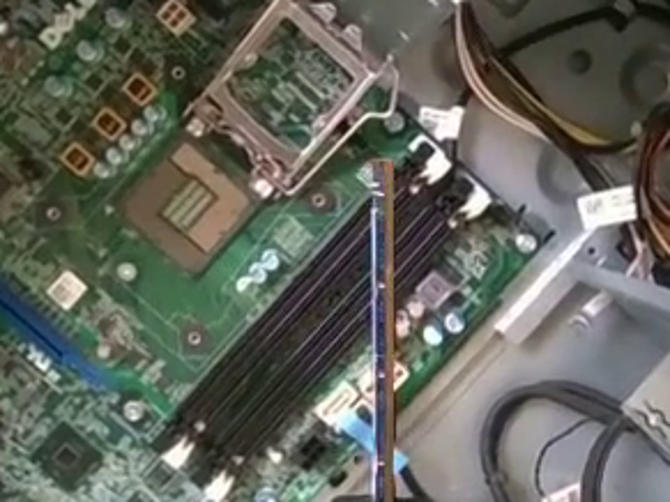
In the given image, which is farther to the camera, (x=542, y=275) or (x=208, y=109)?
(x=542, y=275)

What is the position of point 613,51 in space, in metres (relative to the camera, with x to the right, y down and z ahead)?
(0.114, -0.082, 0.374)

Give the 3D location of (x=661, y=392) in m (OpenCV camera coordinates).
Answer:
(0.119, 0.052, 0.333)

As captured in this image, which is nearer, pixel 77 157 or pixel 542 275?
pixel 77 157

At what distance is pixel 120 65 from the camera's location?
0.36 meters

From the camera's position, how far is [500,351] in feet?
1.27

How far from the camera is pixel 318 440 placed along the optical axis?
36.1cm

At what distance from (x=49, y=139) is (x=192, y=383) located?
4.44 inches

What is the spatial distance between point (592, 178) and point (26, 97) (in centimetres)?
22.7

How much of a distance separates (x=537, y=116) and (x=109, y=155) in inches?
6.64

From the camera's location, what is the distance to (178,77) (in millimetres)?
357

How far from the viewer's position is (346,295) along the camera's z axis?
0.36 m

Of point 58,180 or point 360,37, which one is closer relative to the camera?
point 360,37

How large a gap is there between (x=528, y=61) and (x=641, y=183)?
75 millimetres

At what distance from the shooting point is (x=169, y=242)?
361mm

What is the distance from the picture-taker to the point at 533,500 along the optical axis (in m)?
0.39

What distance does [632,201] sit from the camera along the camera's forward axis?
340 mm

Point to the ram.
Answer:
(383, 351)
